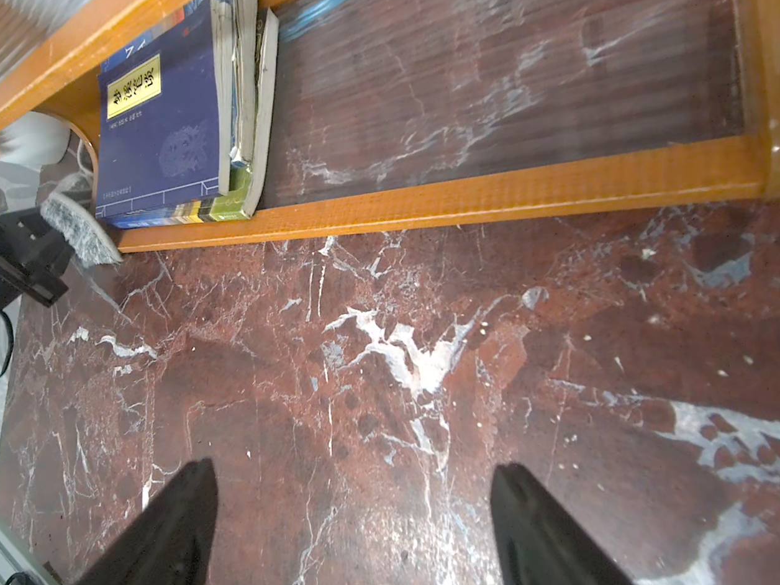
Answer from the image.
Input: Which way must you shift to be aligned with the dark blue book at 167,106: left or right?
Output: For the dark blue book at 167,106, it's left.
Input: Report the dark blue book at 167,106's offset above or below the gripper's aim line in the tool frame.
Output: Moving 3cm up aligns it.
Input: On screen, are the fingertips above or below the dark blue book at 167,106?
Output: The fingertips appear below the dark blue book at 167,106 in the image.
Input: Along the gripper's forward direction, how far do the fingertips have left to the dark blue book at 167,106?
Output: Approx. 28cm.
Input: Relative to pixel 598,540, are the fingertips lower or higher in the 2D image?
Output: The fingertips are higher in the 2D image.
